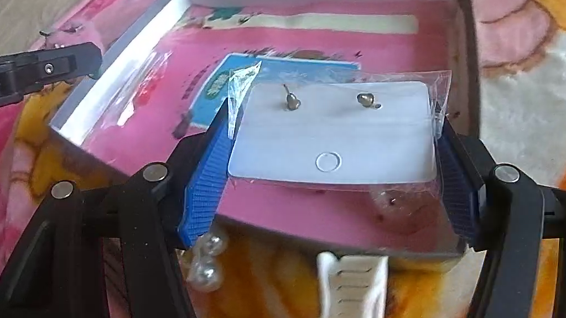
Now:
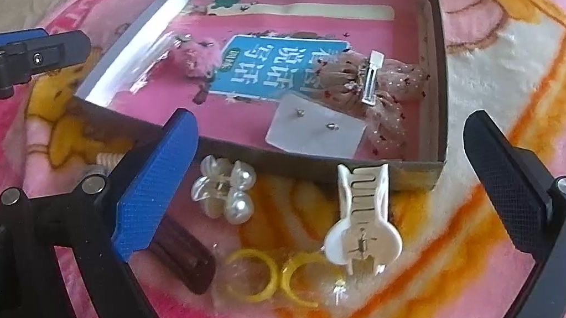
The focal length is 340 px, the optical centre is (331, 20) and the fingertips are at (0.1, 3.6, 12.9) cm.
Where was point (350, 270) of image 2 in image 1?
out of view
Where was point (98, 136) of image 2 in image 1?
[76, 169]
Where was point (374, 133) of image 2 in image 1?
[382, 195]
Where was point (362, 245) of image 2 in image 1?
out of view
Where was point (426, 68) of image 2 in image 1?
[455, 99]
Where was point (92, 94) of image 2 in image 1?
[67, 126]
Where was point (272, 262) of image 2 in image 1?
out of view
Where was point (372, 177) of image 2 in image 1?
[366, 268]
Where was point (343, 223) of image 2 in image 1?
out of view
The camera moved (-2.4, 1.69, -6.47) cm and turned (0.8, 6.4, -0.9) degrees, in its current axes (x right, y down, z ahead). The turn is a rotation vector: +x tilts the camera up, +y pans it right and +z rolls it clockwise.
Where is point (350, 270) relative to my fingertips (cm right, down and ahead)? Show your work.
In image 1: out of view, so can't triangulate
Depth by eye: about 15.3 cm
Right of the camera: about 1.1 cm
Down from the camera: about 14.0 cm
From the fingertips = (right, down, depth) - fingertips = (1.1, 14.0, 15.3) - (0.1, 3.6, 12.9) = (1.0, 10.4, 2.4) cm
Between the fingers? no
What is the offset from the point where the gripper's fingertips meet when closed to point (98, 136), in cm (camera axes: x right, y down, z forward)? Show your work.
In image 1: (76, 169)
Lens distortion: too large to triangulate
Depth by eye: about 24.6 cm
Right of the camera: about -21.4 cm
Down from the camera: about 10.6 cm
From the fingertips = (right, down, depth) - fingertips = (-21.4, 10.6, 24.6) - (0.1, 3.6, 12.9) = (-21.5, 7.0, 11.7) cm
Between the fingers? no
